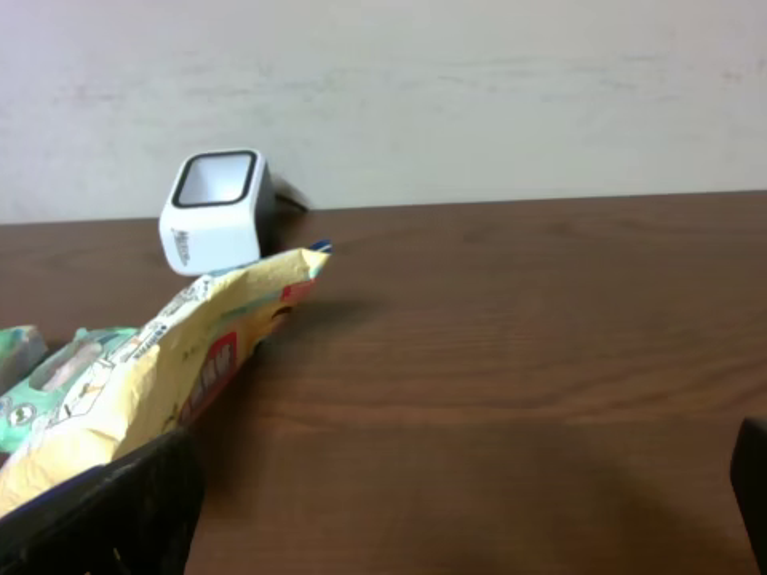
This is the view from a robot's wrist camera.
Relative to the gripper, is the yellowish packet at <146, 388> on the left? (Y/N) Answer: Y
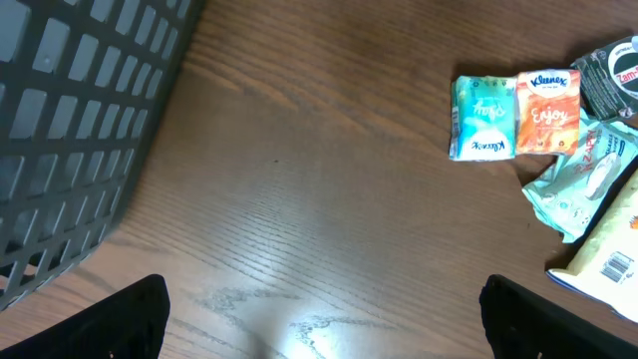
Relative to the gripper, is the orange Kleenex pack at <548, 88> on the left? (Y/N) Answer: N
